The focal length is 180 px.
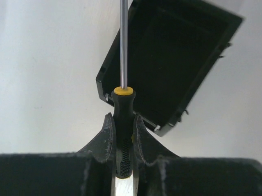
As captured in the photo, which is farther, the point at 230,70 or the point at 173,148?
the point at 173,148

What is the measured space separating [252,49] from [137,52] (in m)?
0.16

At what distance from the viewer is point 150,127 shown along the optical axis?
261mm

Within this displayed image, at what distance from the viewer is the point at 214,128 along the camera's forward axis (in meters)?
0.28

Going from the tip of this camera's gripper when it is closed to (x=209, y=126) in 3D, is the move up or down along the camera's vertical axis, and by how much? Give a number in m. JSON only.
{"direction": "down", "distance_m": 0.027}

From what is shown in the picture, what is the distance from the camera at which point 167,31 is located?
264 millimetres

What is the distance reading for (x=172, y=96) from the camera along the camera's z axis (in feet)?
0.92

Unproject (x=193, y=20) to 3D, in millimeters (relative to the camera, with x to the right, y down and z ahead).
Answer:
(83, -103, 235)

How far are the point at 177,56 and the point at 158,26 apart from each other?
0.05 m

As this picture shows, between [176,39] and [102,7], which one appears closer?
[176,39]

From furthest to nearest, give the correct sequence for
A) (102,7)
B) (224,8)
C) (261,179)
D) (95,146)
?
(102,7) > (224,8) > (95,146) > (261,179)

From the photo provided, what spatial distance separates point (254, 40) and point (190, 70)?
9.0 cm

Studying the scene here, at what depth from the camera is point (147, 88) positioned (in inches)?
11.37

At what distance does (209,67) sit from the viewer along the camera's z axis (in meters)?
0.19

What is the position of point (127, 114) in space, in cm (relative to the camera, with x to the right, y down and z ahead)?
(-0.3, 1.1, 12.4)

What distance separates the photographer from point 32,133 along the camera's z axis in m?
0.38

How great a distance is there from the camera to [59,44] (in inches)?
12.73

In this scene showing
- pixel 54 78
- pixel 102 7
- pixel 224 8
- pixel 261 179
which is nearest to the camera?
pixel 261 179

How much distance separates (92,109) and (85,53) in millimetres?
101

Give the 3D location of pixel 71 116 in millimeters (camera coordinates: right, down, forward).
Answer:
(-118, 36, 346)

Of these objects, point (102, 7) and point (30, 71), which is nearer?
point (102, 7)

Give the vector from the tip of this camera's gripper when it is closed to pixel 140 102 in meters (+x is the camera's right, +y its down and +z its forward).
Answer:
(0.021, -0.010, 0.145)

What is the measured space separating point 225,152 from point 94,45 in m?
0.28

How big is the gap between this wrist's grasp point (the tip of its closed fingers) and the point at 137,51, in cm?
16.0

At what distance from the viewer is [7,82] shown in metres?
0.38

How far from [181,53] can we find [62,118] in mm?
255

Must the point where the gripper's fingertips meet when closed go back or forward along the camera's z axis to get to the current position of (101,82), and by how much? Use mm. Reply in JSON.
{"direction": "forward", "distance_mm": 93}
